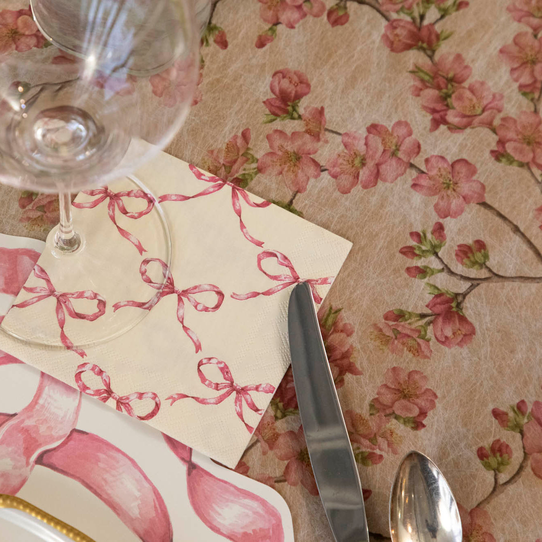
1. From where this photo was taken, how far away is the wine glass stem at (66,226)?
It's 379 millimeters away.
